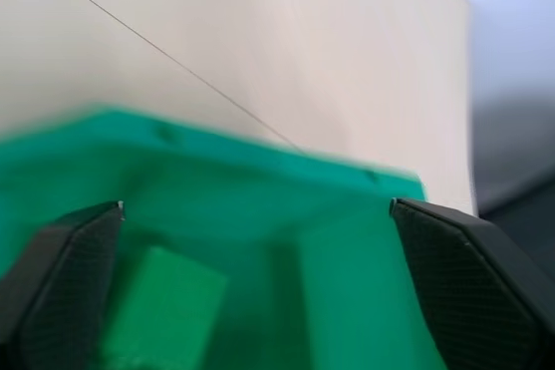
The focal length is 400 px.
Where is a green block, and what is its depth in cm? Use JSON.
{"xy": [161, 325], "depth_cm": 15.6}
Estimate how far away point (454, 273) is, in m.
0.074
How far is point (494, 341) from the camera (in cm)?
6.3
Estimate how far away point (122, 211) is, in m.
0.099
